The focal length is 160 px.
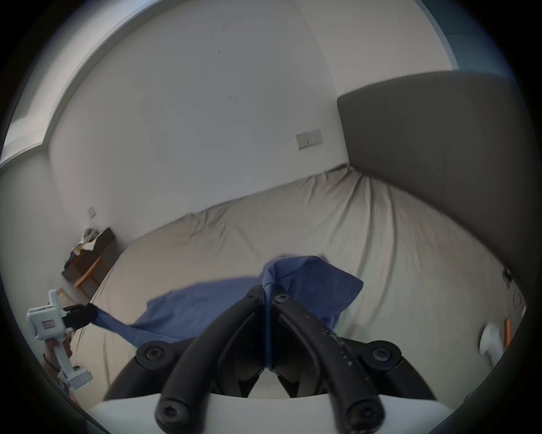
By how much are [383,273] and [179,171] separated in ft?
4.01

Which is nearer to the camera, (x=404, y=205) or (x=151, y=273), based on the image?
(x=404, y=205)

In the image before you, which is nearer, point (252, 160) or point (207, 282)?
point (207, 282)

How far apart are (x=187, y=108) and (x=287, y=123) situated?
0.67 meters

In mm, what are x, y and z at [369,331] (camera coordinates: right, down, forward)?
(192, 223, 221)

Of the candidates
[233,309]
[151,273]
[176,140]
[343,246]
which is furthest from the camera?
[176,140]

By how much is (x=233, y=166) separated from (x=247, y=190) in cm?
18.7

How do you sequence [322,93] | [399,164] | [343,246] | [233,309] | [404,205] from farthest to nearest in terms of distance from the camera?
[322,93] > [399,164] > [404,205] > [343,246] > [233,309]

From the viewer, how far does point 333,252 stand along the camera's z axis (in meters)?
0.44

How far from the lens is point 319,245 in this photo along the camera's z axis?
1.588ft

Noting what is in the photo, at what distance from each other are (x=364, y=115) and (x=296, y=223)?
2.171 ft

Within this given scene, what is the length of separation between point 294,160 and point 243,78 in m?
0.65

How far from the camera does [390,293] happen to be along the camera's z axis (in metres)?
0.27

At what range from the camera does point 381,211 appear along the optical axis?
51.1 cm

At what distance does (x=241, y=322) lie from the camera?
0.214 ft

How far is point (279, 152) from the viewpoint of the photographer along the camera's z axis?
98.8cm

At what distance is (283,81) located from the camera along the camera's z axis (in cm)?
76.4

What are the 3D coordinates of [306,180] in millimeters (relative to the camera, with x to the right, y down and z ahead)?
(233, -237, 1009)

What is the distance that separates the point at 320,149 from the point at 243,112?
0.56m

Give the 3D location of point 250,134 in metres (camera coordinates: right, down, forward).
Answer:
(-0.128, -0.523, 0.920)

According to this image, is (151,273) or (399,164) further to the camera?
(151,273)

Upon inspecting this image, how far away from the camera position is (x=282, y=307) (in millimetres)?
77

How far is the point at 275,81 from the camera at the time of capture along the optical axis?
30.07 inches
